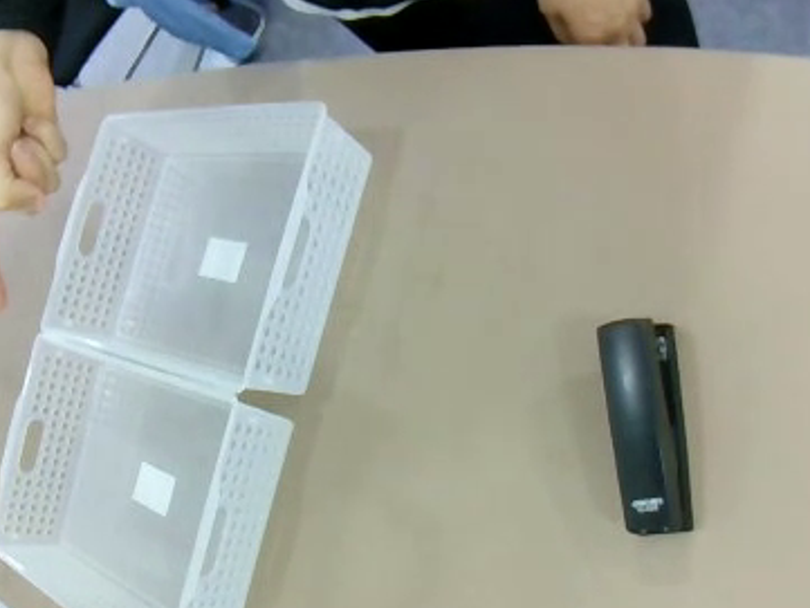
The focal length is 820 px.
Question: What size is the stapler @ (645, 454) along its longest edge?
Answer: It comes to about 0.113 m.

